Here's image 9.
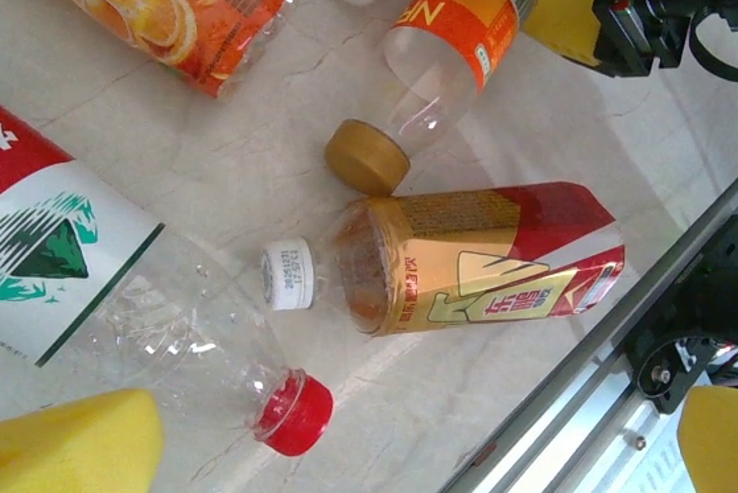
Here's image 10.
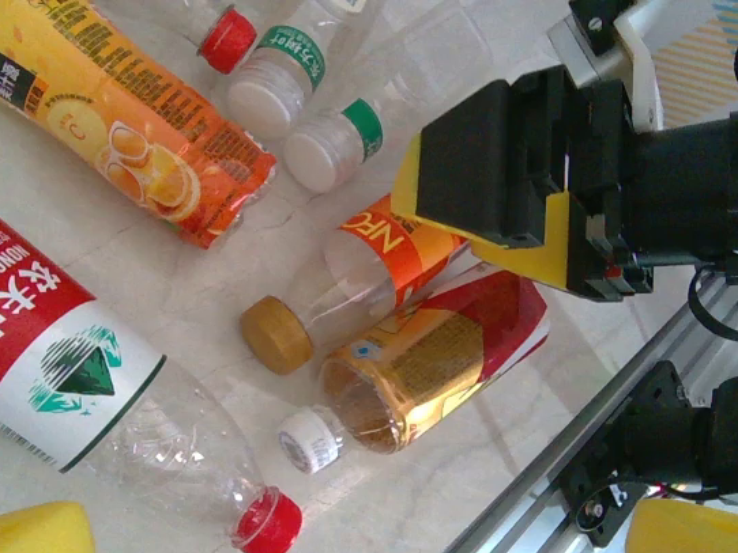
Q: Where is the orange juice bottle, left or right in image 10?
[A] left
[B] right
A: A
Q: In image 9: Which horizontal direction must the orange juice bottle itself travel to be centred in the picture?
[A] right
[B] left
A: B
